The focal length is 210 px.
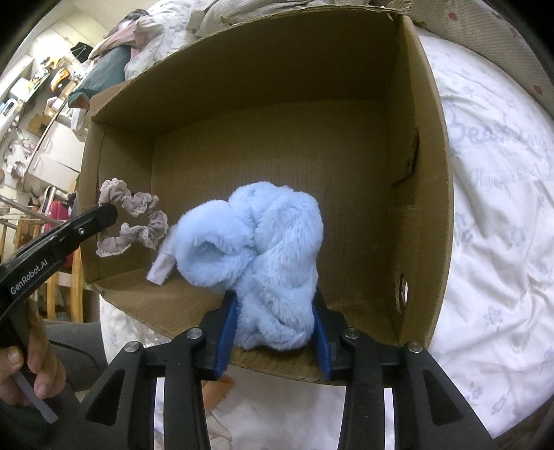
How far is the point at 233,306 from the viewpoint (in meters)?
0.098

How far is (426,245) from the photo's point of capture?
0.076 m

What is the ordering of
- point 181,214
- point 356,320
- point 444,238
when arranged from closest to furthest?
point 444,238
point 356,320
point 181,214

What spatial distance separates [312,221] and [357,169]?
0.092 m

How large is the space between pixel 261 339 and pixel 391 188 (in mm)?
141

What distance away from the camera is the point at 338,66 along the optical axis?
10.5 centimetres

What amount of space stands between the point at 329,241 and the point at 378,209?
48mm

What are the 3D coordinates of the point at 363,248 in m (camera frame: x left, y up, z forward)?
(-0.070, -0.007, 0.159)

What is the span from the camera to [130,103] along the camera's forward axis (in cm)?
13.2

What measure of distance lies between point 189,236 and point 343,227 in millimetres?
117

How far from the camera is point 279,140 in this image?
17.5 centimetres

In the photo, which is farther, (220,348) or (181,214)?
(181,214)

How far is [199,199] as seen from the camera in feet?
0.688

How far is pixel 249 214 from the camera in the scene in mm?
103

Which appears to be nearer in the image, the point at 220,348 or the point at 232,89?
the point at 220,348

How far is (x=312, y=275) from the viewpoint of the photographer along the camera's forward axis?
97 mm

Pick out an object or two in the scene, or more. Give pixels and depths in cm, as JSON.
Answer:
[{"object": "blue plush", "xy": [263, 263], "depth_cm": 9.6}, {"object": "box", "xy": [429, 194], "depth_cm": 7.1}]

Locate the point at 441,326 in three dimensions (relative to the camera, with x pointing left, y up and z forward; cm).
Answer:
(-13.3, -6.9, 12.2)
